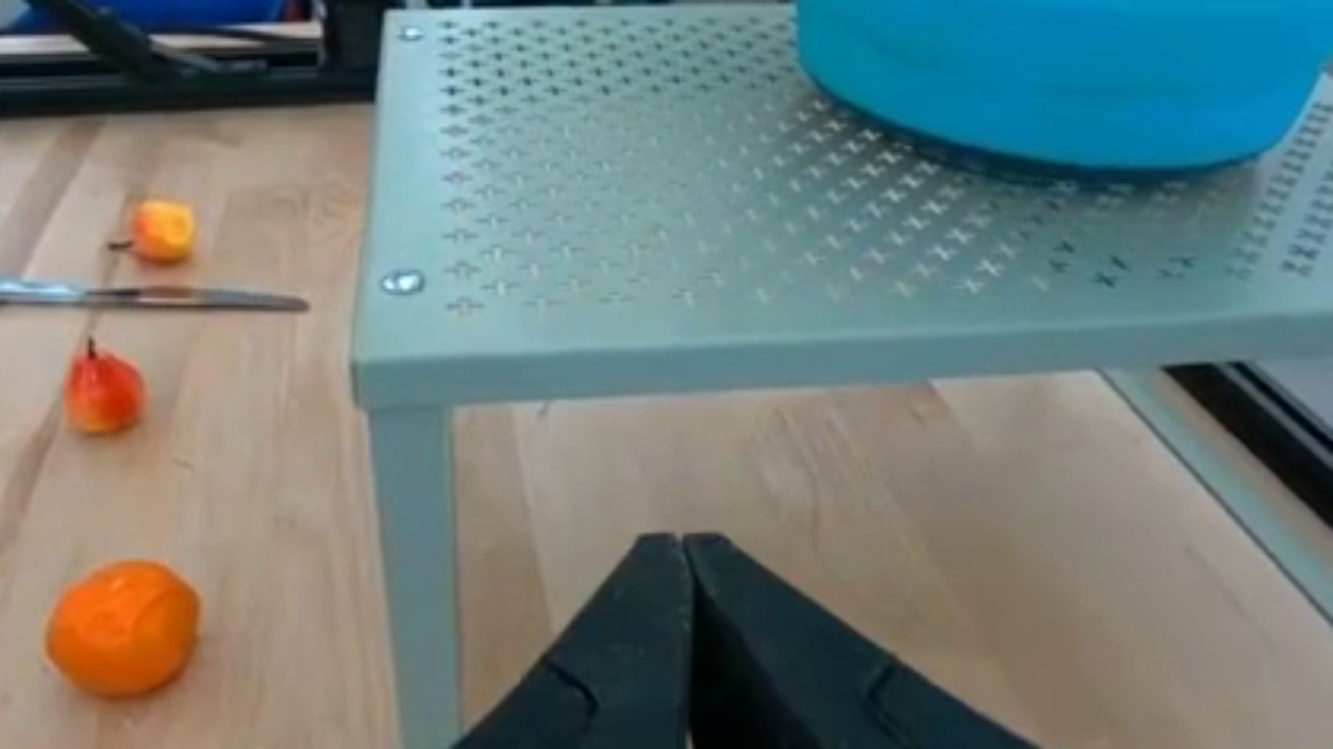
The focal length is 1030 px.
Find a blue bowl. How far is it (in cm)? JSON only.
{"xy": [1112, 55], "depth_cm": 22.5}
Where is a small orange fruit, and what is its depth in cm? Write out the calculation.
Position in the image: (122, 620)
Edge pixels: (122, 563), (122, 696)
Size in pixels = 696 - 563 = 133 px
Physical size ≈ 4.0 cm
Depth = focal length * physical size / size in pixels = 1030 * 4.0 / 133 = 31.0 cm
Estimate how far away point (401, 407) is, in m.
0.209
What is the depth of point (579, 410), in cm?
43.8
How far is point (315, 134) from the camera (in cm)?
67.0
